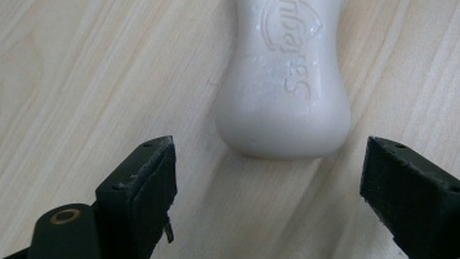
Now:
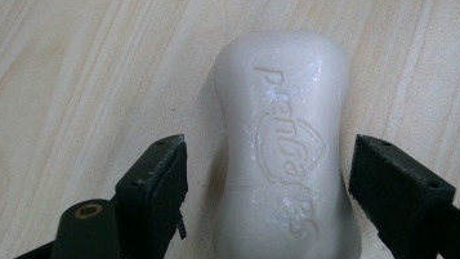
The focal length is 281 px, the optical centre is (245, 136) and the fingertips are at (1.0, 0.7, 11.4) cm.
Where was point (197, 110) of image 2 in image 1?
[213, 20]
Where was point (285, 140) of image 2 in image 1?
[287, 17]
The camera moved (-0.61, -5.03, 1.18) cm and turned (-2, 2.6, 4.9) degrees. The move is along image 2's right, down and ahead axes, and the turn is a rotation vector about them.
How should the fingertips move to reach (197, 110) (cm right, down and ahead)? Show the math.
Same point in image 1: (213, 20)
Lens distortion: small
With the camera's turn undone = (213, 20) rotated by (2, -2.6, -4.9) degrees = (189, 11)
Shift in y = 11 - 110 = -99 px
Pixels from centre = 11 - 136 = -125 px
Depth = (focal length * move down - pixels from centre * move ahead) / shift = (281 * (-5.03) - (-125) * 1.18) / (-99) = (-1413.43 - (-147.5)) / (-99) = -1265.93 / (-99) = 12.8 cm
Right of the camera = (x - centre x) * depth / focal length = (197 - 245) * 12.8 / 281 = -2.2 cm
Down from the camera = (y - centre y) * depth / focal length = (110 - 136) * 12.8 / 281 = -1.2 cm
Offset = (right, down, depth) - fingertips = (-2.2, -1.2, 12.8) - (1.0, 0.7, 11.4) = (-3.2, -1.9, 1.4) cm
Would closing now pinch that exact spot? no
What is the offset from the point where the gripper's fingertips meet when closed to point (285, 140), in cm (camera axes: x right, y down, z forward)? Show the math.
Same point in image 1: (287, 17)
Lens distortion: small
With the camera's turn undone = (287, 17) rotated by (2, -2.6, -4.9) degrees = (264, 3)
Shift in y = 3 - 140 = -137 px
Pixels from centre = 3 - 136 = -133 px
Depth = (focal length * move down - pixels from centre * move ahead) / shift = (281 * (-5.03) - (-133) * 1.18) / (-137) = (-1413.43 - (-156.94)) / (-137) = -1256.49 / (-137) = 9.2 cm
Right of the camera = (x - centre x) * depth / focal length = (285 - 245) * 9.2 / 281 = 1.3 cm
Down from the camera = (y - centre y) * depth / focal length = (140 - 136) * 9.2 / 281 = 0.1 cm
Offset = (right, down, depth) - fingertips = (1.3, 0.1, 9.2) - (1.0, 0.7, 11.4) = (0.3, -0.6, -2.2) cm
Would closing now pinch that exact spot? maybe
